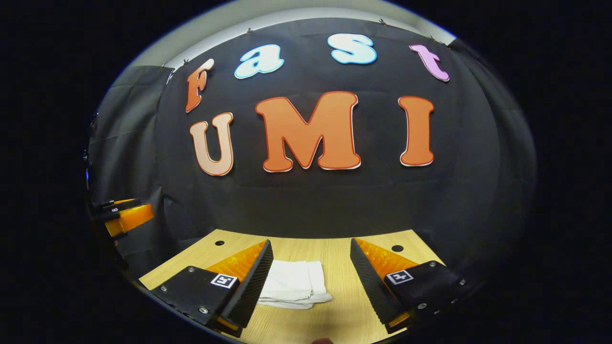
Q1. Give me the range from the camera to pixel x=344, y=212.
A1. 0.616 meters

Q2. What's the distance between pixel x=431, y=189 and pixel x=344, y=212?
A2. 0.424 meters

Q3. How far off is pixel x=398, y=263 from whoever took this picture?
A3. 0.083 meters

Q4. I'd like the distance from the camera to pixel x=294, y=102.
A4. 0.500 meters

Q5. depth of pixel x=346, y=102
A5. 0.477 meters

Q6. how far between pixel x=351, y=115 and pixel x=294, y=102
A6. 0.215 meters

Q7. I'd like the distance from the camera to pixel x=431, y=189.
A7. 0.523 meters

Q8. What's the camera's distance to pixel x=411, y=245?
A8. 0.487 meters

